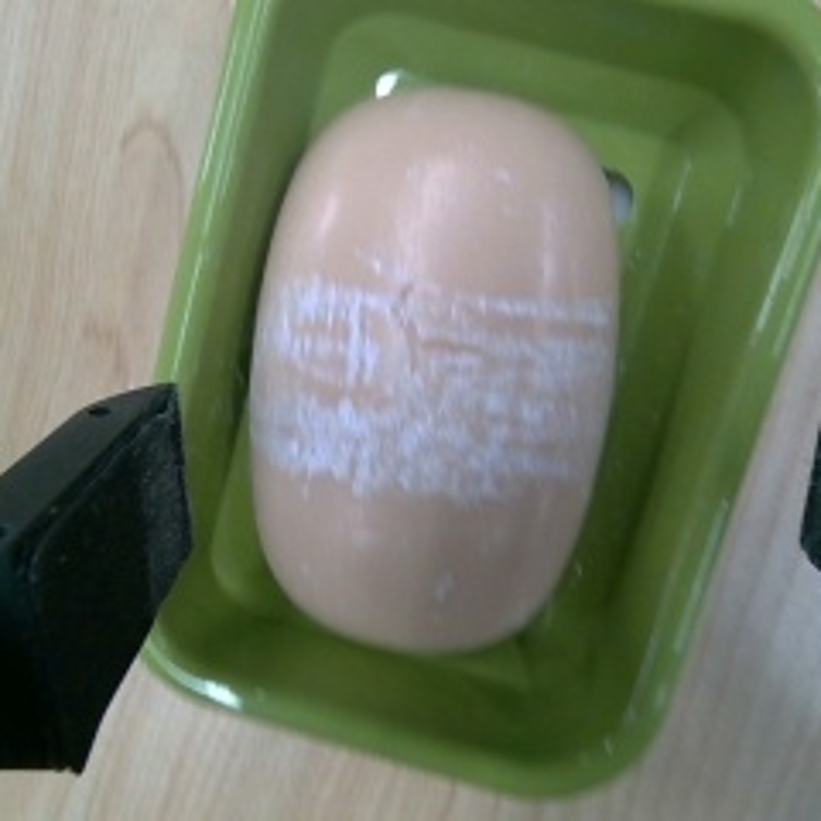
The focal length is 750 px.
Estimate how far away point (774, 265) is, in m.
0.106
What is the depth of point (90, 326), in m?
0.149
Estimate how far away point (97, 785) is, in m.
0.165
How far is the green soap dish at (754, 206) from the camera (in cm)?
11.0
